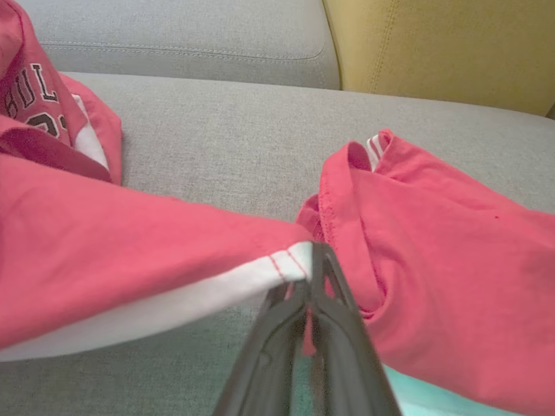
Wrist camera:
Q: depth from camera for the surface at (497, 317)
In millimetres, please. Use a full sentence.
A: The range from the camera to the surface at (497, 317) is 136 millimetres.
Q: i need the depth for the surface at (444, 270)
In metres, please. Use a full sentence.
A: Measured from the camera, the surface at (444, 270) is 0.144 metres away.
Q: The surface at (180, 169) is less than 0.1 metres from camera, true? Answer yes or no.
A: no
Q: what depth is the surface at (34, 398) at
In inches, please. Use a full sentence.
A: The estimated depth of the surface at (34, 398) from the camera is 5.7 inches.
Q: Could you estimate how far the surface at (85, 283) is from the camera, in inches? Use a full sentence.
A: Relative to the camera, the surface at (85, 283) sits at a depth of 3.6 inches.
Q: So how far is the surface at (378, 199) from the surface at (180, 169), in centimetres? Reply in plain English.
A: Straight-line distance, the surface at (378, 199) to the surface at (180, 169): 14.0 centimetres.
